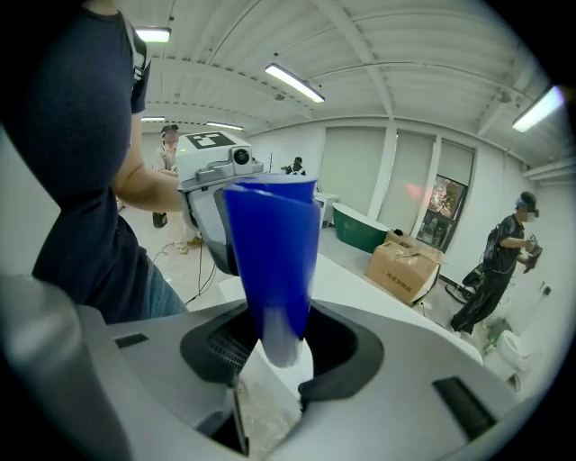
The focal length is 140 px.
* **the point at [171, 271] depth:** 1.63 metres
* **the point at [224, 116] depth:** 3.37 metres
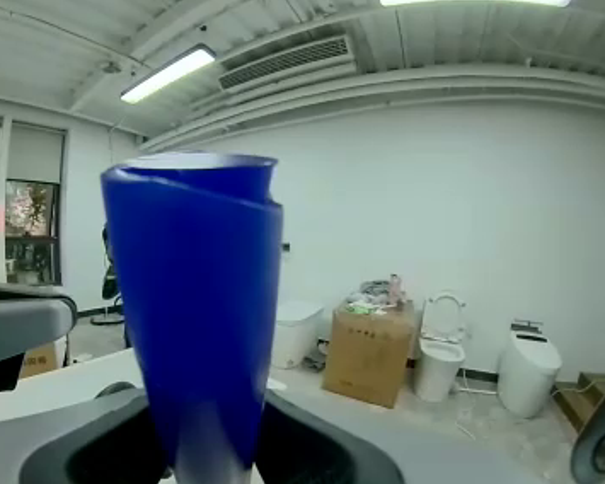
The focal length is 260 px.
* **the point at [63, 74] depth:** 1.68 metres
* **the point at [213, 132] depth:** 3.21 metres
